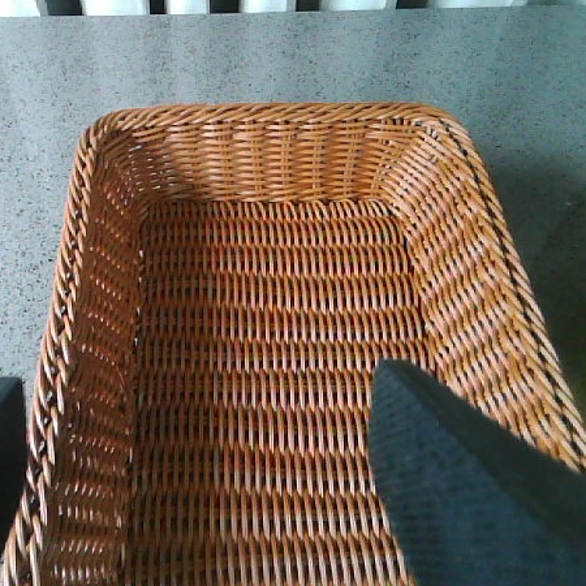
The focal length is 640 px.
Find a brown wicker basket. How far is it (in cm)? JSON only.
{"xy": [255, 251], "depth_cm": 41.2}
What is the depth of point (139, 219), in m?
0.425
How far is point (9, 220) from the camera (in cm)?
44.3
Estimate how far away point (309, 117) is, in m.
0.413
